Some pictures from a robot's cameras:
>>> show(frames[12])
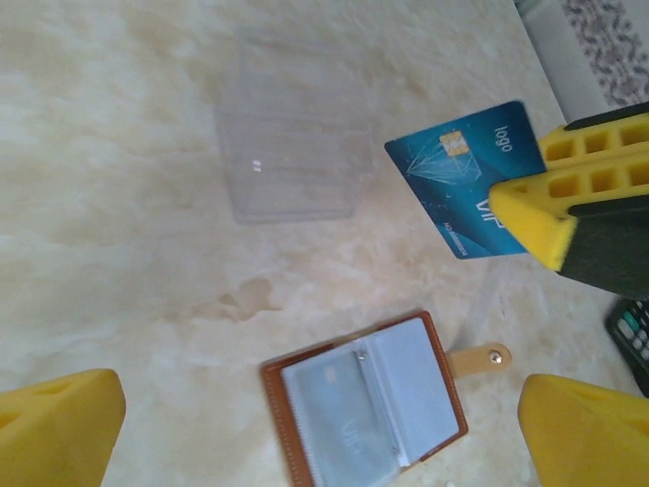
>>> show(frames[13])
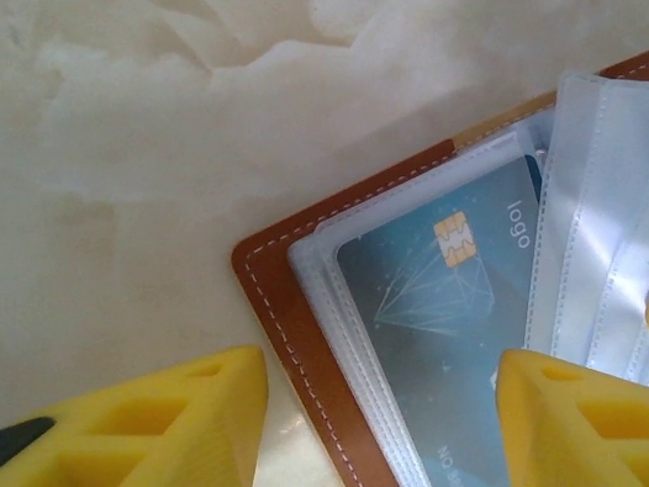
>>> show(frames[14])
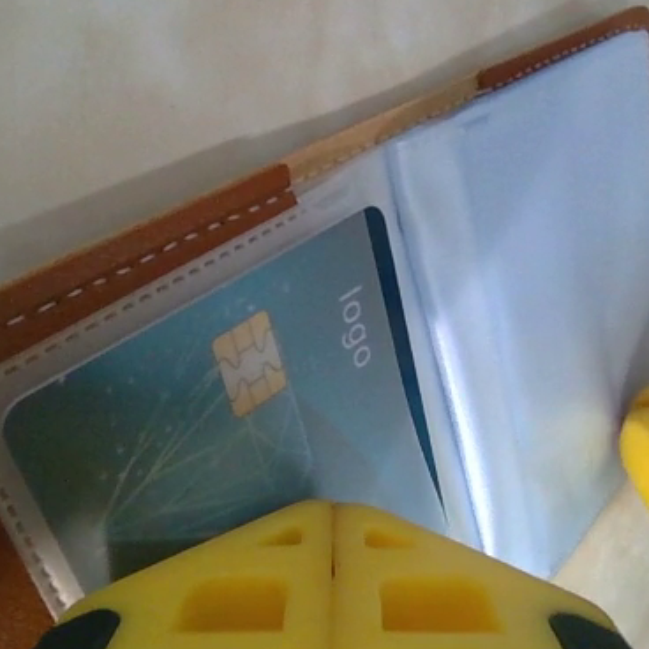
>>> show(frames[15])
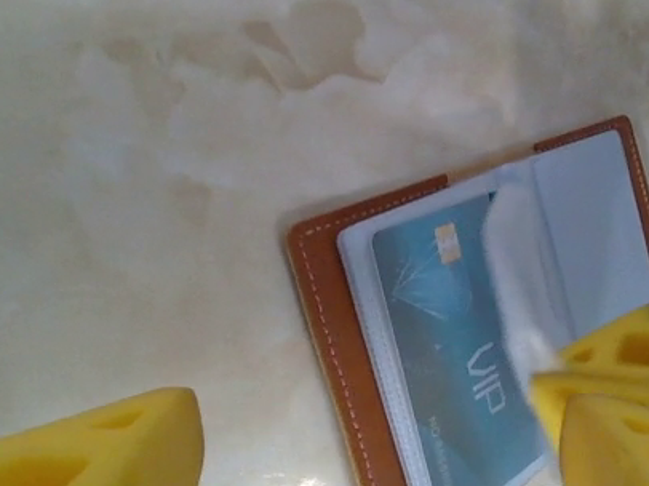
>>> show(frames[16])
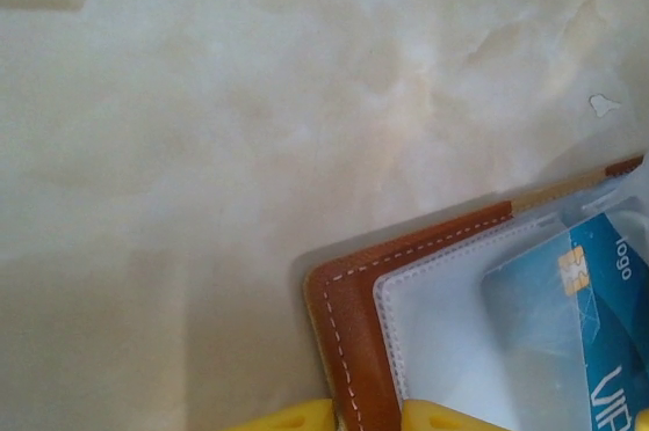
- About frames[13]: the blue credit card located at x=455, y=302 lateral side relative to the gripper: right
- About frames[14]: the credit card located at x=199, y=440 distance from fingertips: 2.6 cm
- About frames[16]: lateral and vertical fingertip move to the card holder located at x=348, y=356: 0.4 cm left, then 1.4 cm up
